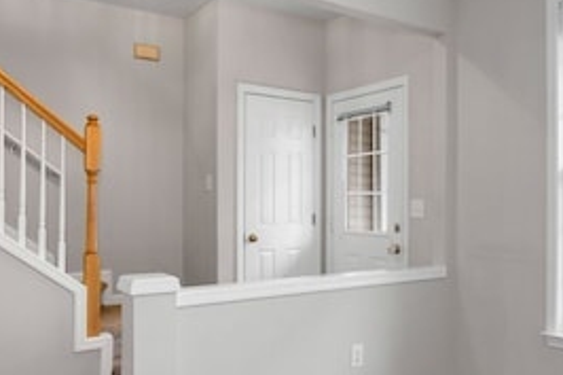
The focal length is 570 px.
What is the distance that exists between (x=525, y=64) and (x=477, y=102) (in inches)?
16.5

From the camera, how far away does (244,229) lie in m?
5.06

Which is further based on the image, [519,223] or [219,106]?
[219,106]

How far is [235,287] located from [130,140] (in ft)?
10.7

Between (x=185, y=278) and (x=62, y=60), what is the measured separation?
2.24m

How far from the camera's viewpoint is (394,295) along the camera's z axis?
346 cm

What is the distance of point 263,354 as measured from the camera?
3.03 m

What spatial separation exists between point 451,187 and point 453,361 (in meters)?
1.16

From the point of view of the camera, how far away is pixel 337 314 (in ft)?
10.7

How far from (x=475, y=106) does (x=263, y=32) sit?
90.5 inches

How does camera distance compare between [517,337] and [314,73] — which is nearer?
[517,337]

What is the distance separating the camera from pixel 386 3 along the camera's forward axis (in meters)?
3.37

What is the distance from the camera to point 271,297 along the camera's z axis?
10.0ft

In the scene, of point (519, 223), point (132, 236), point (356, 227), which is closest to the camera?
point (519, 223)

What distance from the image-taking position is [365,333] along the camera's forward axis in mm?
3340

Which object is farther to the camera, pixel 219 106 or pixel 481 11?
pixel 219 106

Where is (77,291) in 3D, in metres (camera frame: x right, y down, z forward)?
(-1.17, 0.63, 3.79)

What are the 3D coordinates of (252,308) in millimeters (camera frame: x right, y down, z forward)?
(-117, 614, 2993)

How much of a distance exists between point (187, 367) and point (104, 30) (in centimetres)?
388

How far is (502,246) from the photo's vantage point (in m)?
3.29

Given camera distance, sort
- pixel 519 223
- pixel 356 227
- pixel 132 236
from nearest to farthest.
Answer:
pixel 519 223 → pixel 356 227 → pixel 132 236

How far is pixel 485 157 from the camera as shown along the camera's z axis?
3411 mm

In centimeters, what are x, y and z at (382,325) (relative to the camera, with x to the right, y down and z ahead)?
(62, 83, 340)
